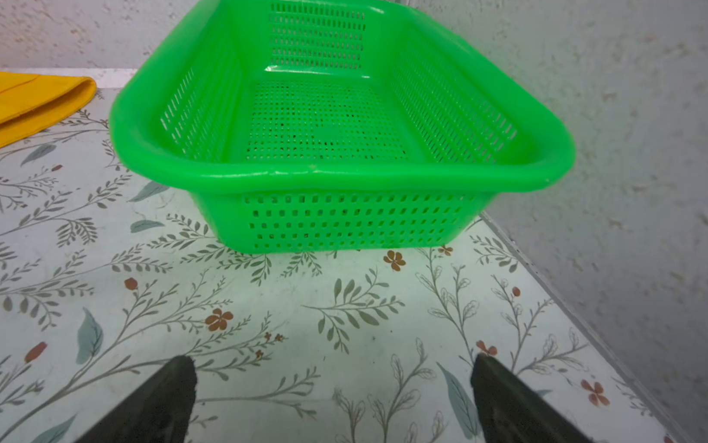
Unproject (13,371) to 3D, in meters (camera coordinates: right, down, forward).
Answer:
(-0.175, 0.072, 0.140)

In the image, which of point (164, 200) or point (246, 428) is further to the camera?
point (164, 200)

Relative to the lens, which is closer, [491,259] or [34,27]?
[491,259]

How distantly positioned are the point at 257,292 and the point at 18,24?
42.7 centimetres

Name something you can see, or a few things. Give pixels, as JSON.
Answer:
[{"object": "green mesh basket", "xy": [327, 176]}]

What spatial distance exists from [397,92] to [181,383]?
15.12 inches

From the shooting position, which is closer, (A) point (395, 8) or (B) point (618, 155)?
(B) point (618, 155)

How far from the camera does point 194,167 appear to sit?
0.116m

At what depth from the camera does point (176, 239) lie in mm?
207

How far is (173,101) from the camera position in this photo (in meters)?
0.168

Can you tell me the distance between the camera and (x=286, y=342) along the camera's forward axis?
0.568 feet

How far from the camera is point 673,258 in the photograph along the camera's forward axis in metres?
0.214

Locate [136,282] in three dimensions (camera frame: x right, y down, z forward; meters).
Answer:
(-0.142, 0.037, 0.180)

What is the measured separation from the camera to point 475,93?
0.810 feet

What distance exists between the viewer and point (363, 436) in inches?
5.92

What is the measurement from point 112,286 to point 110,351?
42 millimetres

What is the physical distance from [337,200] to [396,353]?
0.094m

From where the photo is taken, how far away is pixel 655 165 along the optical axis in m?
0.215
